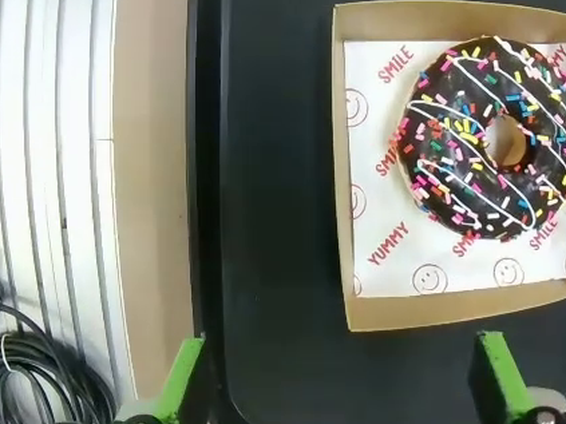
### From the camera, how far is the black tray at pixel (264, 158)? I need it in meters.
approx. 0.235 meters

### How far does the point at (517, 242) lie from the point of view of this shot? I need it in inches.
approx. 9.2 inches

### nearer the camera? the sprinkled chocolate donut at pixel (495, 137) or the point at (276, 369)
the sprinkled chocolate donut at pixel (495, 137)

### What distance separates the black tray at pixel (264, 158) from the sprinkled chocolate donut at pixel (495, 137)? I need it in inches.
approx. 4.4 inches

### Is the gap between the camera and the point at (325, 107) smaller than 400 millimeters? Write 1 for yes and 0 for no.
1

